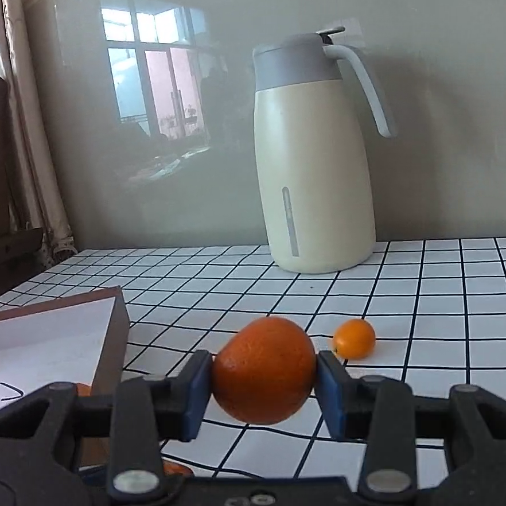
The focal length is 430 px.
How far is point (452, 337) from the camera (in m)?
0.32
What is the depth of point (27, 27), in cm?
70.1
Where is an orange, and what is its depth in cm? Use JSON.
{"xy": [263, 375], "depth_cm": 12.2}
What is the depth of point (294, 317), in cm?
40.6
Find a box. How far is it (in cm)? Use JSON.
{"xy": [74, 339], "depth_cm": 42.4}
